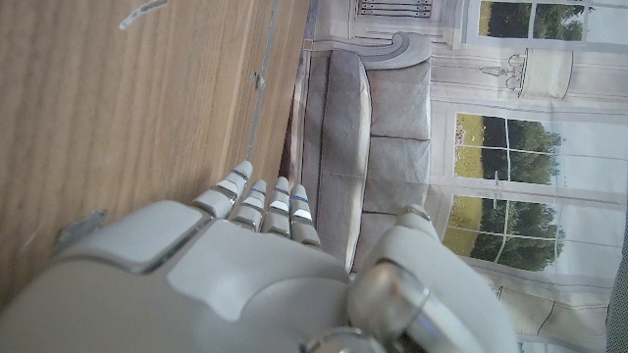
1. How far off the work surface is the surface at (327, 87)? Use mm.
85 mm.
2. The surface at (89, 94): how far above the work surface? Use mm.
0 mm.
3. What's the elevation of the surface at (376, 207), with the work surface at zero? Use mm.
271 mm.
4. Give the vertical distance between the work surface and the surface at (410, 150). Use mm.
318 mm.
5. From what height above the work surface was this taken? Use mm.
103 mm.
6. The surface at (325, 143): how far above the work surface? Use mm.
105 mm.
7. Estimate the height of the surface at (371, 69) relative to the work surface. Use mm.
190 mm.
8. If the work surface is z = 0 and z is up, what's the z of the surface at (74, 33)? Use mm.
0 mm.
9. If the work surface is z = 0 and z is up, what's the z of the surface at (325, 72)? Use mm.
72 mm.
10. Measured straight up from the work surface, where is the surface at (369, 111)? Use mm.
200 mm.
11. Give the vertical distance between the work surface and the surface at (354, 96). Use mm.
157 mm.
